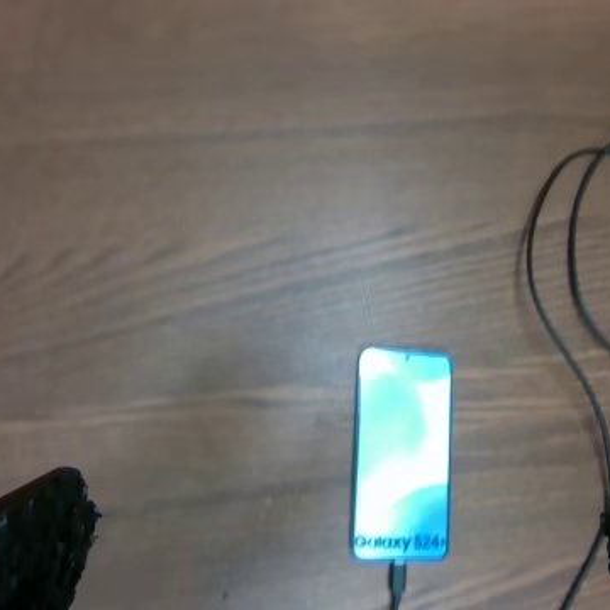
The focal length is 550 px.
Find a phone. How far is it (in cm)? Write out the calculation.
Location: (400, 532)
Endpoints: (400, 560), (403, 350)
Span in the image = √((403 - 400)² + (560 - 350)²) = 210 px
Actual span ≈ 15.9 cm
Depth = focal length · actual span / span in the image = 550 · 15.9 / 210 = 41.6 cm
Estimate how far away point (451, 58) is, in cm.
49.4
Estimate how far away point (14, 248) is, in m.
0.41
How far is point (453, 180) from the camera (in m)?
0.48
